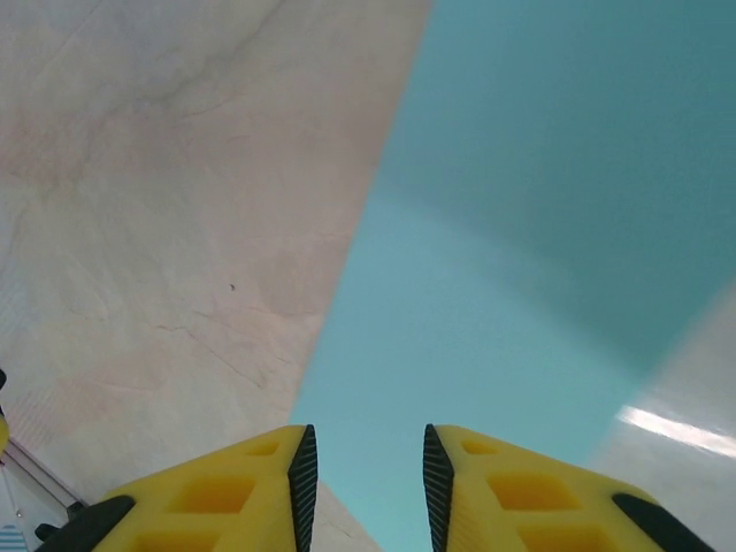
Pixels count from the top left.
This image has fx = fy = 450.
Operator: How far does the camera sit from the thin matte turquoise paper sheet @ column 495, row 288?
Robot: 142 millimeters
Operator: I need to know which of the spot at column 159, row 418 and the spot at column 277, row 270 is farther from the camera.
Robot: the spot at column 159, row 418
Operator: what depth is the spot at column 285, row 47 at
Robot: 161 millimeters
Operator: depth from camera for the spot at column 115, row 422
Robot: 339 millimeters
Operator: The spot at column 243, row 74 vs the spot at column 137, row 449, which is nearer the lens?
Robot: the spot at column 243, row 74
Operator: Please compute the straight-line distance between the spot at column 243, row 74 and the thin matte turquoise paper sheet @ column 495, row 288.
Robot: 125 millimeters
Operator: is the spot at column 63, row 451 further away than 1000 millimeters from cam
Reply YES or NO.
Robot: NO
